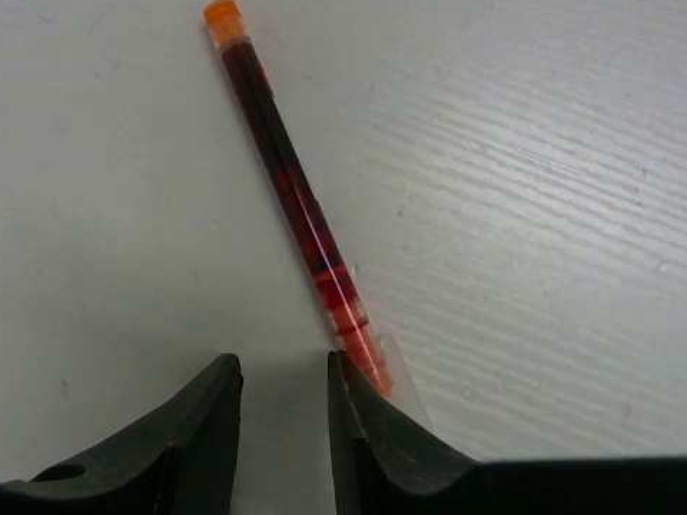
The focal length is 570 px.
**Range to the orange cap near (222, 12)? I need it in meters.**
about 0.152 meters

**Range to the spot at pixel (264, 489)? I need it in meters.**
about 0.152 meters

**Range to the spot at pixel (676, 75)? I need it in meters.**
about 0.154 meters

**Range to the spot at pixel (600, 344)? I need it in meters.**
about 0.153 meters

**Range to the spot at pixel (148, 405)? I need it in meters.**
about 0.152 meters

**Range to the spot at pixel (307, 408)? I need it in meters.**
about 0.152 meters

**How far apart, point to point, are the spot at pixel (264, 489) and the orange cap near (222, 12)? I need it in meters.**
about 0.130 meters

